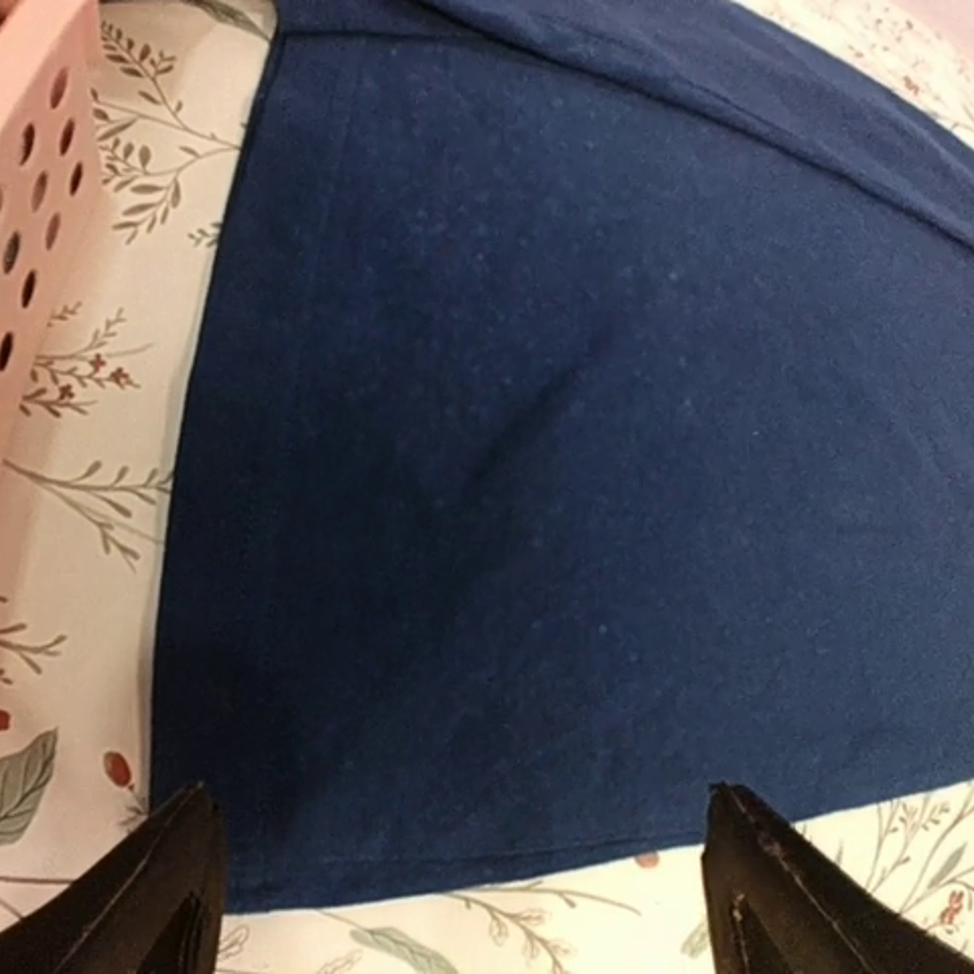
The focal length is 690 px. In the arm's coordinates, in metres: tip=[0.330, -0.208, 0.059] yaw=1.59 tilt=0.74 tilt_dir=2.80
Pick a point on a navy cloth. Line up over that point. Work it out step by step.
Navy cloth: at (652, 447)
Where the gripper would land: (389, 766)
Error right in the picture ≈ 0.071 m
Error up in the picture ≈ 0.080 m
Picture right, in the arm's axes = (cos(yaw), sin(yaw)) = (cos(1.59), sin(1.59)) = (-0.019, 1.000)
Picture up, in the arm's axes = (-sin(yaw), cos(yaw)) = (-1.000, -0.019)
Move = error right × picture right + error up × picture up = 0.071 × (-0.019, 1.000) + 0.080 × (-1.000, -0.019) = (-0.081, 0.069) m
New position = tip + move = (0.330, -0.208) + (-0.081, 0.069) = (0.249, -0.139) m
Length of the move = √((-0.081)² + 0.069²) = 0.106 m
Lined up already (within 0.02 m)? 0.106 ≥ 0.02, so no
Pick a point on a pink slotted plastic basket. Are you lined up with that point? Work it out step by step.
Pink slotted plastic basket: at (47, 193)
Where the gripper would land: (389, 766)
Error right in the picture ≈ -0.082 m
Error up in the picture ≈ 0.112 m
Picture right, in the arm's axes = (cos(yaw), sin(yaw)) = (cos(1.59), sin(1.59)) = (-0.019, 1.000)
Picture up, in the arm's axes = (-sin(yaw), cos(yaw)) = (-1.000, -0.019)
Move = error right × picture right + error up × picture up = -0.082 × (-0.019, 1.000) + 0.112 × (-1.000, -0.019) = (-0.110, -0.084) m
New position = tip + move = (0.330, -0.208) + (-0.110, -0.084) = (0.220, -0.292) m
Length of the move = √((-0.110)² + (-0.084)²) = 0.138 m
Lined up (within 0.02 m)? 0.138 ≥ 0.02, so no
